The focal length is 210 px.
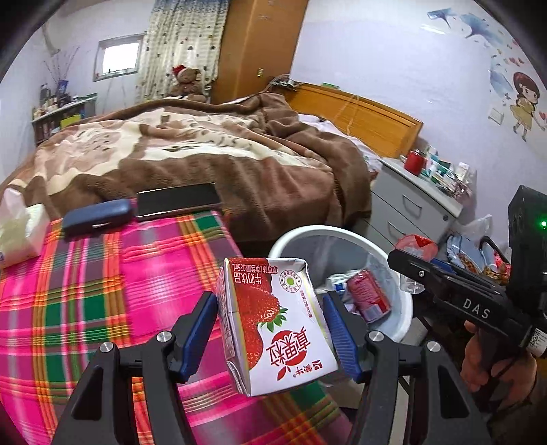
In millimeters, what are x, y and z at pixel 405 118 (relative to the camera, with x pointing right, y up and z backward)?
(756, 689, -860)

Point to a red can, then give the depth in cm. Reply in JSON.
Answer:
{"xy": [367, 296], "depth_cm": 29.9}

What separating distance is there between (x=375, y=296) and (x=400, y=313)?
52mm

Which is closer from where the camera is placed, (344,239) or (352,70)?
(344,239)

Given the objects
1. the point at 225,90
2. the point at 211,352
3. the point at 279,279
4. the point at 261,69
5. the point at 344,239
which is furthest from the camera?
the point at 225,90

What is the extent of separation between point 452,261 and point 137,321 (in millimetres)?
691

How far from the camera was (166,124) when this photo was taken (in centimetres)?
89.5

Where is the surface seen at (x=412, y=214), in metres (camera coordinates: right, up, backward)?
(0.562, 0.104, -0.696)

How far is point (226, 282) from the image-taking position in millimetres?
100

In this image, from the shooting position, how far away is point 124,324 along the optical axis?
0.177m

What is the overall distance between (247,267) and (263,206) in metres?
0.530

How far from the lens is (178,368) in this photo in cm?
6.2

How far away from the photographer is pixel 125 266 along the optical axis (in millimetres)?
230

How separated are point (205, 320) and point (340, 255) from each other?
13.51 inches

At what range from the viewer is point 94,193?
36.7 centimetres

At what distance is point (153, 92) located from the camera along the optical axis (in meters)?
1.642

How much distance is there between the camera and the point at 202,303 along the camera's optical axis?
0.101m

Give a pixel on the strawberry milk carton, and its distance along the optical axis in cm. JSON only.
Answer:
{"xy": [273, 321], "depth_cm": 9.6}

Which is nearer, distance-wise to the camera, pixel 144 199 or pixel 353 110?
pixel 144 199
